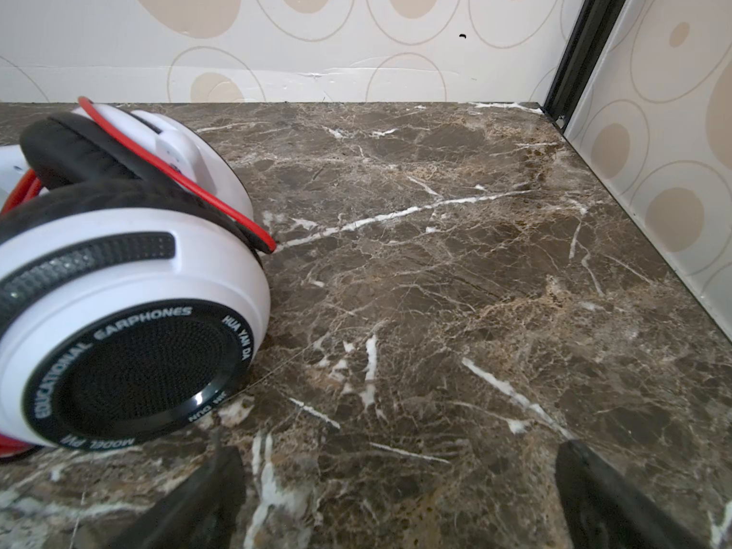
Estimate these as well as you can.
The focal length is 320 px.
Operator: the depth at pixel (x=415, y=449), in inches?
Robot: Around 6.1 in.
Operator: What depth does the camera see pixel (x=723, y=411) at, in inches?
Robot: Around 6.2 in.
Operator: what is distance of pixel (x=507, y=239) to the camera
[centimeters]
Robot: Around 23.7 cm.
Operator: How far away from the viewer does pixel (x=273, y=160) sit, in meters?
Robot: Around 0.299 m.
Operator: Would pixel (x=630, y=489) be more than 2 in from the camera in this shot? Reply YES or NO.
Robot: YES.
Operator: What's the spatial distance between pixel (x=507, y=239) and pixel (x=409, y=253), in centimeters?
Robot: Around 7.8 cm.
